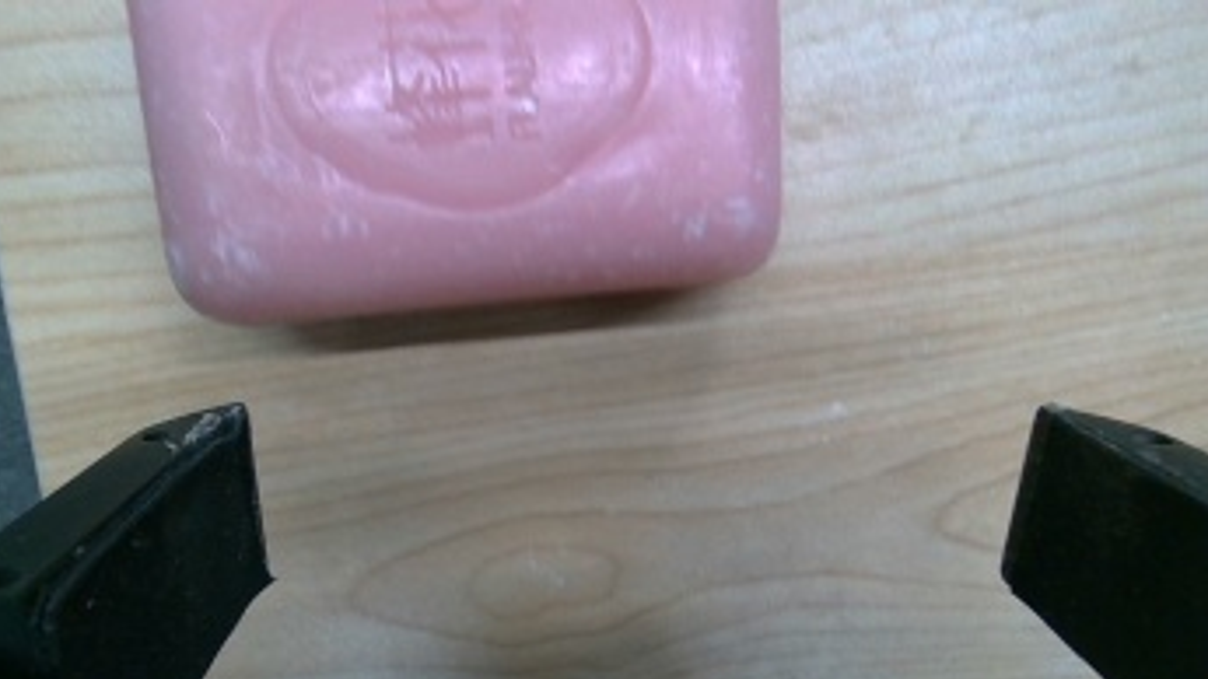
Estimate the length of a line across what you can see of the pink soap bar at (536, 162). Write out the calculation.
True size ≈ 7.3 cm
Edges: (152, 162), (779, 162)
Size in pixels = 779 − 152 = 627 px
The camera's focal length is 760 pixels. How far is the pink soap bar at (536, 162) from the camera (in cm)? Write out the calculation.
Depth = focal length × true size / size in pixels = 760 × 7.3 / 627 = 8.8 cm
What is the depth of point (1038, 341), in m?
0.12
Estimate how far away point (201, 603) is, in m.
0.08
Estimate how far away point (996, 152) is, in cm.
11.7
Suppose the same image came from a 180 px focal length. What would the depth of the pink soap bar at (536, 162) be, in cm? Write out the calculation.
Depth = focal length × true size / size in pixels = 180 × 7.3 / 627 = 2.1 cm
